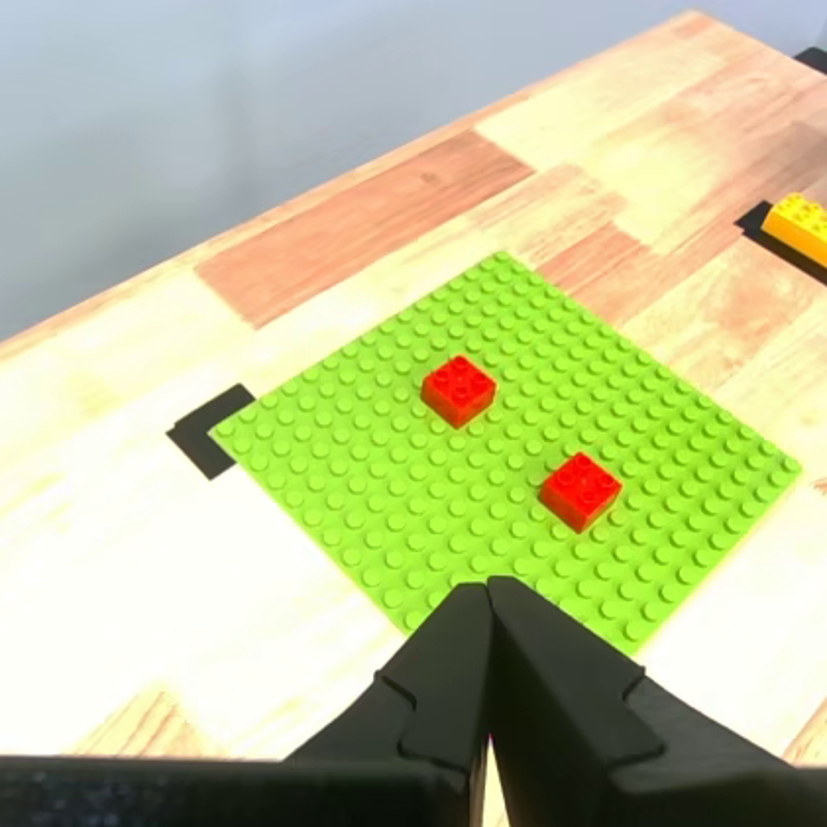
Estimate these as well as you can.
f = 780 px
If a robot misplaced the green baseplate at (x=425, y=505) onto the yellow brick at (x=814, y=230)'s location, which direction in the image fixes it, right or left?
left
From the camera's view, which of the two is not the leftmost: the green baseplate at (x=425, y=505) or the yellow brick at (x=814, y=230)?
the yellow brick
